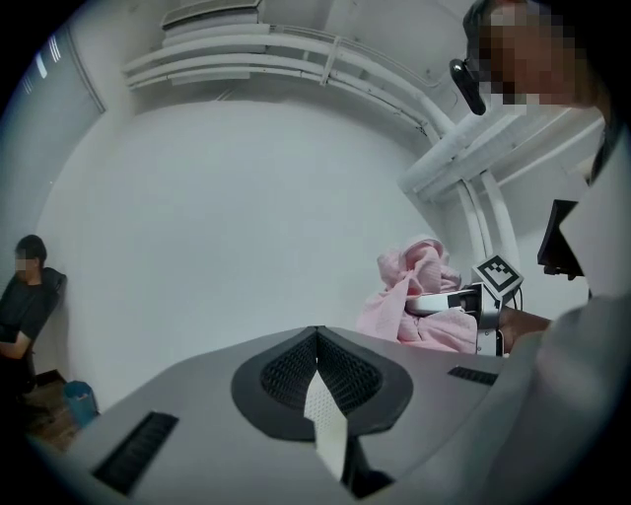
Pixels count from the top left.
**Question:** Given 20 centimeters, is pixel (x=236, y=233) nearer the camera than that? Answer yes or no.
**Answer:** No

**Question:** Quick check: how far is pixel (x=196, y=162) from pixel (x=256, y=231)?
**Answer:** Somewhere around 564 millimeters.

